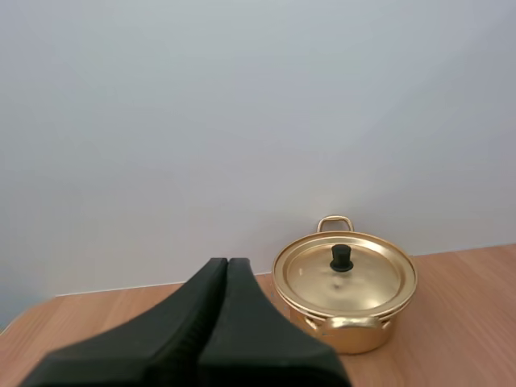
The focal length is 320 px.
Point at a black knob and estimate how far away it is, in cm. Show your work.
Location: (341, 264)
Opposite edges: (341, 244), (341, 271)
Size in pixels = 271 - 244 = 27 px
Physical size ~ 3.1 cm
Distance from the camera = focal length * physical size / size in pixels = 320 * 3.1 / 27 = 36.7 cm
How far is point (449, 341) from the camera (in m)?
0.356
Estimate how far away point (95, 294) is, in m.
0.495
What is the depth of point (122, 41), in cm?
36.3
